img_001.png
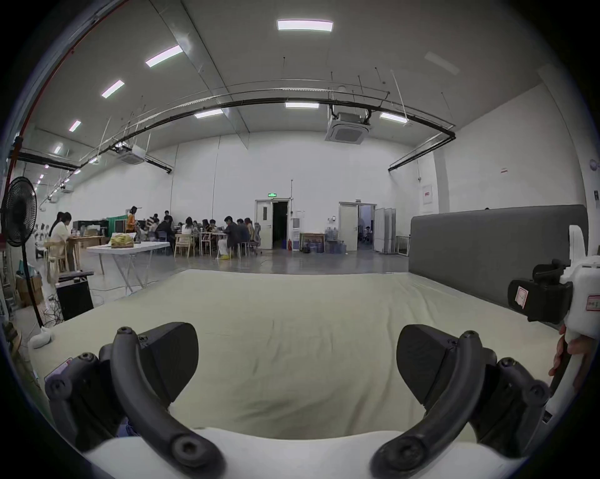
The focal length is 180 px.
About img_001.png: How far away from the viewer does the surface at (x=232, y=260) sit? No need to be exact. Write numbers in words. Four hundred seventy-one centimetres.
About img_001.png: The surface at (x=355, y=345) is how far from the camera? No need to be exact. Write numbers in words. Forty-eight centimetres.
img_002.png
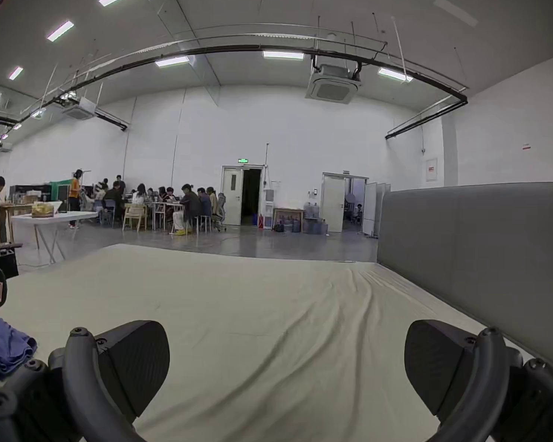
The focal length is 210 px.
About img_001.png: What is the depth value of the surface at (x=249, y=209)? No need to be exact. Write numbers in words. Seven hundred twenty-five centimetres.
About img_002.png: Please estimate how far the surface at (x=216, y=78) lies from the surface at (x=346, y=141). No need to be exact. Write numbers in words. Five hundred thirty-four centimetres.
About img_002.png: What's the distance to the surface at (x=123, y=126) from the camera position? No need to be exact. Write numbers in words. Six hundred sixty-nine centimetres.
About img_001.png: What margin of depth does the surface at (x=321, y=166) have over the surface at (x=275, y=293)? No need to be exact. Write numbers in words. Six hundred thirty-three centimetres.
